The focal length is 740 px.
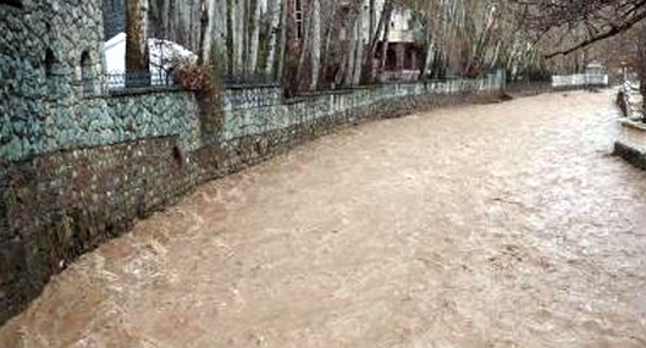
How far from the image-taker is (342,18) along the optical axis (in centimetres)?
2917

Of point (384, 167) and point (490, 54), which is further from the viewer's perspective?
point (490, 54)

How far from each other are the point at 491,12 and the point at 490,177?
24988 millimetres

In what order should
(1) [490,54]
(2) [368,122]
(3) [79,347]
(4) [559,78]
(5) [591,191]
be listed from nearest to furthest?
(3) [79,347] → (5) [591,191] → (2) [368,122] → (1) [490,54] → (4) [559,78]

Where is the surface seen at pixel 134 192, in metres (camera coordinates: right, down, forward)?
(-2.83, 0.27, 11.18)

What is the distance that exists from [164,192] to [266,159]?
21.3 ft

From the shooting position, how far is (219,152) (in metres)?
15.7

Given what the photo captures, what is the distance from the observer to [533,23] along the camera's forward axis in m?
8.98

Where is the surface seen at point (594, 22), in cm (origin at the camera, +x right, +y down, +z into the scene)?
(335, -187, 911)

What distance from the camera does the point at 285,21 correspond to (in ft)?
71.7

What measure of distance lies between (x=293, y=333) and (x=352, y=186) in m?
8.38

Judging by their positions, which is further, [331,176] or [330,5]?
[330,5]

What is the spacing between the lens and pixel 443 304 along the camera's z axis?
27.5 ft

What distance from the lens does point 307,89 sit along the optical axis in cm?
2395

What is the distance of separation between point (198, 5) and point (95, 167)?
8694 millimetres

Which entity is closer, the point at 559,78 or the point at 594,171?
the point at 594,171

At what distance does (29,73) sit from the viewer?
809 cm

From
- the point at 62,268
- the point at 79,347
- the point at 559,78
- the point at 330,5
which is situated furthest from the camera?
the point at 559,78

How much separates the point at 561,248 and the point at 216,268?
5082 mm

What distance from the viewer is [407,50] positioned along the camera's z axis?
52.4 metres

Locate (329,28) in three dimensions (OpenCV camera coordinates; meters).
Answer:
(0.20, -4.80, 24.42)

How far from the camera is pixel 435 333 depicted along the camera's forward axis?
7.54 meters

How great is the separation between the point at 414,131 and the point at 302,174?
11373 millimetres
